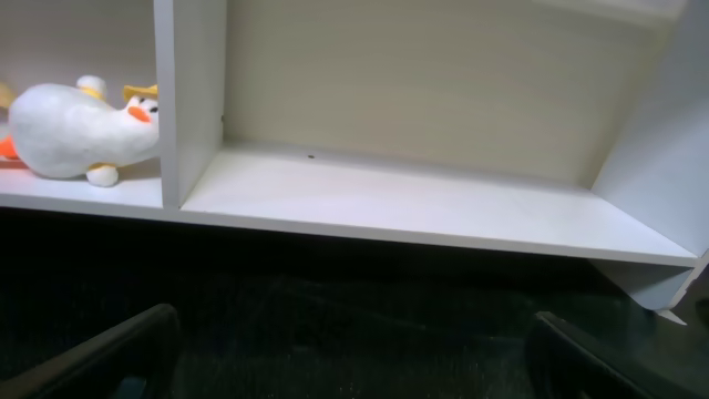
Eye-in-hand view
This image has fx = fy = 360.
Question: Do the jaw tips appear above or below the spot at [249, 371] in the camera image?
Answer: above

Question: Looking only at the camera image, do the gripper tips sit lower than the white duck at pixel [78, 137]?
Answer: yes

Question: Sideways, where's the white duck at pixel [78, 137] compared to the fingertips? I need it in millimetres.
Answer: left 227 mm

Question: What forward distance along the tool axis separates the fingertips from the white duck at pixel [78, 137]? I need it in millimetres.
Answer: 205 mm

